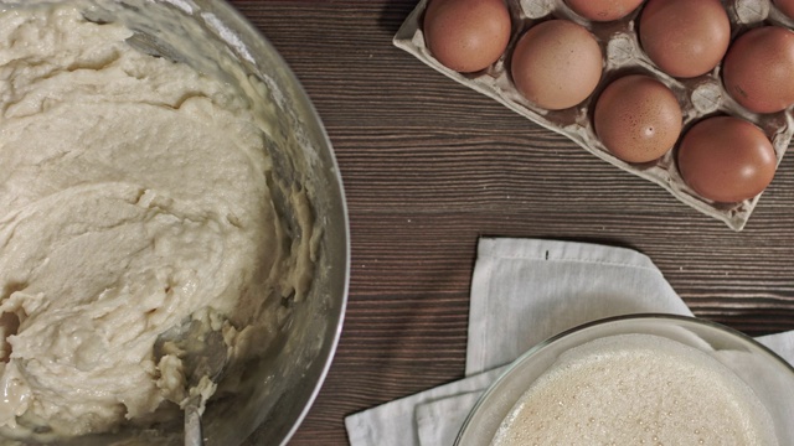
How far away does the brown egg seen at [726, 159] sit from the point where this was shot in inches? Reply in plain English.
Close to 23.5 inches.

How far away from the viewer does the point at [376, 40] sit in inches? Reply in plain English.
The camera is 24.9 inches from the point at [376, 40].

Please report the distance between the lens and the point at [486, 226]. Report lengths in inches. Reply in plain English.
That's 25.1 inches.

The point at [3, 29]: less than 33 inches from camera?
Yes.

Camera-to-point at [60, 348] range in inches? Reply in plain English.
Roughly 22.3 inches from the viewpoint.

